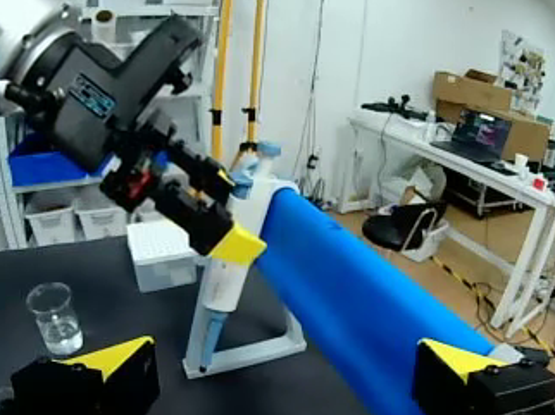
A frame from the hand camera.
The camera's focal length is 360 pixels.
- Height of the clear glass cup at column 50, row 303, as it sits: 8.1 cm.
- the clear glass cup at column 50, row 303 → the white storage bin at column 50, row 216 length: 160.6 cm.
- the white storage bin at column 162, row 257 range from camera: 54.7 cm.
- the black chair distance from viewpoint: 158.3 cm.
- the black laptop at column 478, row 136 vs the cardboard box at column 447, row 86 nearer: The black laptop.
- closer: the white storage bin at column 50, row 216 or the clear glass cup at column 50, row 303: The clear glass cup.
